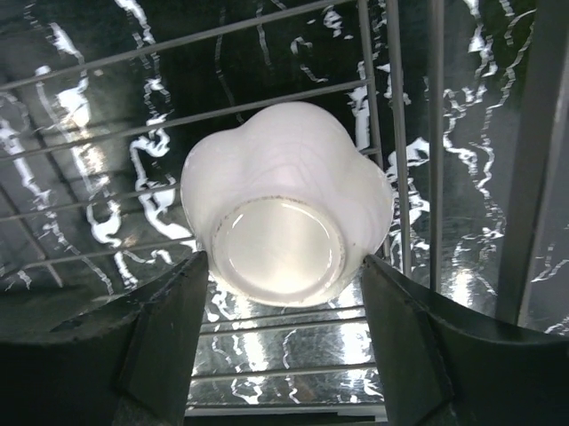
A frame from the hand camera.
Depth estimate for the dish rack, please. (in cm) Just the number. 18.3
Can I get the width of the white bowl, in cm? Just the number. 8.0
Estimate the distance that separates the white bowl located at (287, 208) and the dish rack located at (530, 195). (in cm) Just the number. 14.1
